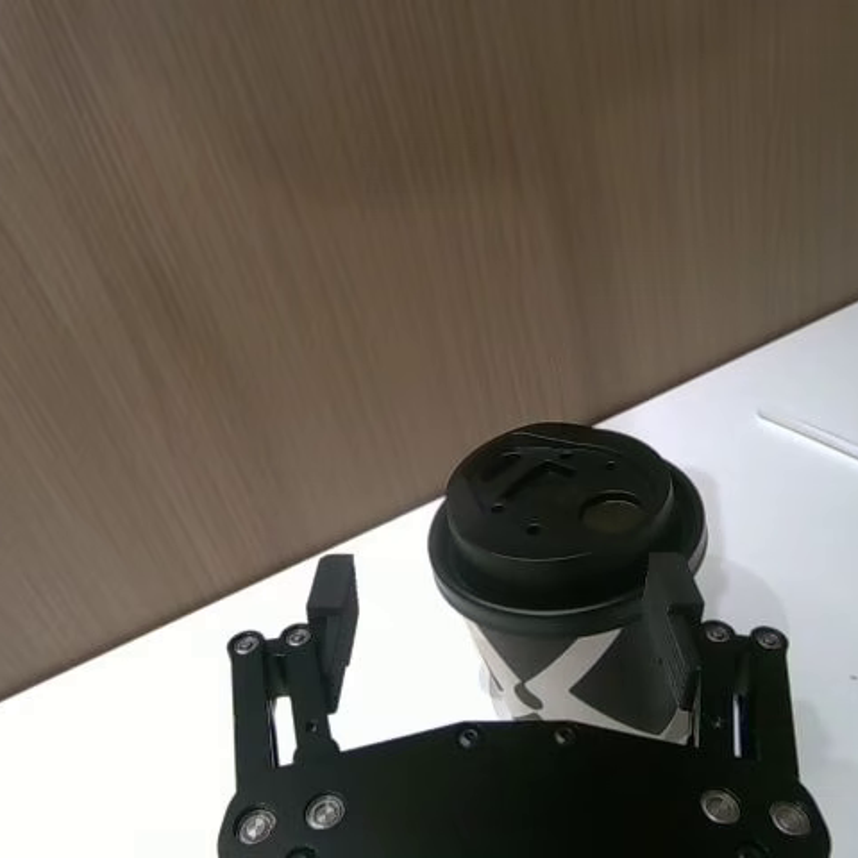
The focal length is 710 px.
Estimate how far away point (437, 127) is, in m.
0.343
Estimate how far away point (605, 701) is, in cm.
21.9
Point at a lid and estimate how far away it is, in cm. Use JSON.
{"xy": [551, 522], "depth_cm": 20.2}
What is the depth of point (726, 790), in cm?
10.7
